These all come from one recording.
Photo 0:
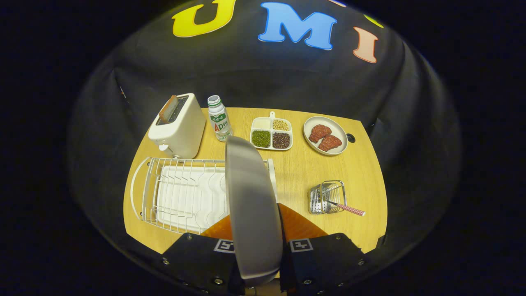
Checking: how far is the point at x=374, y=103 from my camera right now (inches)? 25.3 inches or so.
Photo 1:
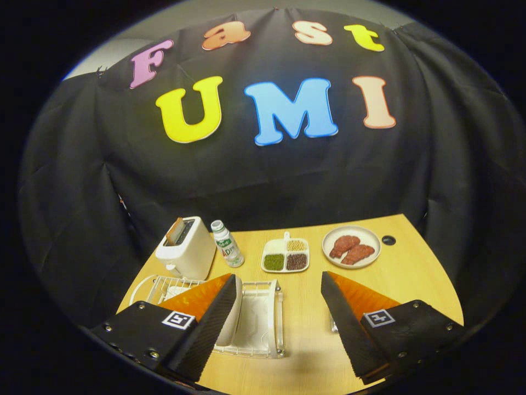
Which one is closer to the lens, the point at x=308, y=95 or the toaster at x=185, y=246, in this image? I'd say the toaster at x=185, y=246.
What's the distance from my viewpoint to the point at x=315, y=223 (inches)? Close to 33.2 inches.
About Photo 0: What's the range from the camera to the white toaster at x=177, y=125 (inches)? The depth is 11.6 inches.
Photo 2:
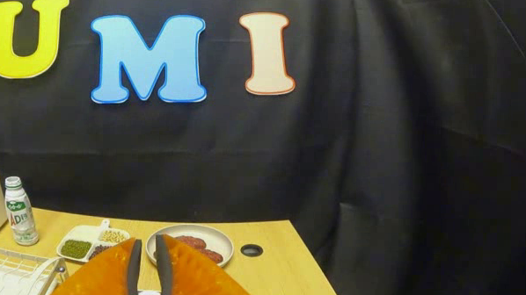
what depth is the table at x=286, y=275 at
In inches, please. Roughly 23.3 inches.
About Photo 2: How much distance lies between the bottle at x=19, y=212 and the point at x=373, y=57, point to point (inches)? I'd say 45.2 inches.
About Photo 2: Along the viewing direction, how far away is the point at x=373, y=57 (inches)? 35.9 inches, roughly.
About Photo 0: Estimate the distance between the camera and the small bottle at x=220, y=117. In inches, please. It's about 14.4 inches away.
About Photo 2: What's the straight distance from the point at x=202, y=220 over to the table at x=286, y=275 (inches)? Just about 17.4 inches.
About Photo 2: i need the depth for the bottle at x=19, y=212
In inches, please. The bottle at x=19, y=212 sits about 17.4 inches away.
